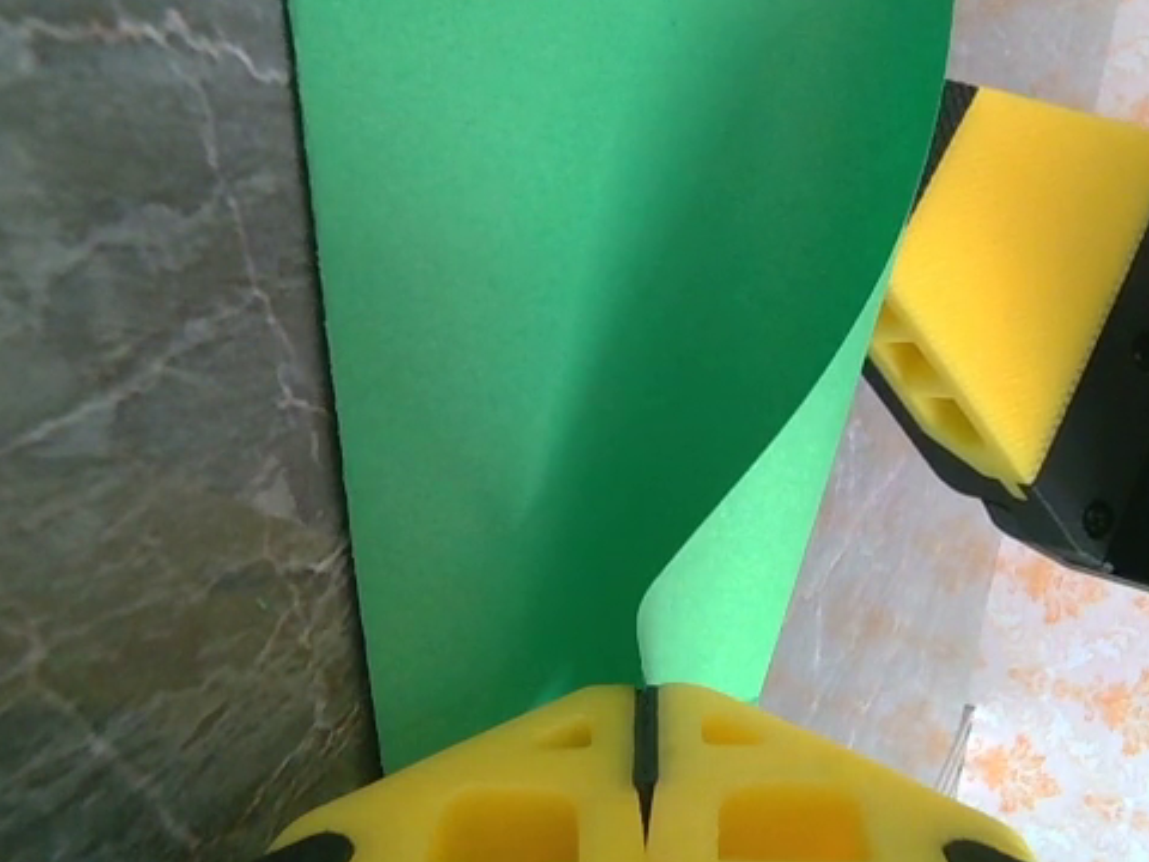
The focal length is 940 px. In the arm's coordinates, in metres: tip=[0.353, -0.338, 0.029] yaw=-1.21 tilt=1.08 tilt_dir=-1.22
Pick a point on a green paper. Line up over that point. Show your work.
Green paper: pixel (613, 168)
Spot straight below the gripper: (513, 683)
Error right in the image ≈ 0.015 m
Error up in the image ≈ 0.052 m
Image right, in the arm's axes = (cos(yaw), sin(yaw)) = (cos(-1.21), sin(-1.21)) = (0.353, -0.936)
Image up, in the arm's axes = (-sin(yaw), cos(yaw)) = (0.936, 0.353)
Move = error right × image right + error up × image up = 0.015 × (0.353, -0.936) + 0.052 × (0.936, 0.353) = (0.054, 0.004) m
Target = tip + move = (0.353, -0.338) + (0.054, 0.004) = (0.407, -0.334) m
Length of the move = √(0.054² + 0.004²) = 0.054 m
Lined up already (within 0.02 m)? 0.054 ≥ 0.02, so no
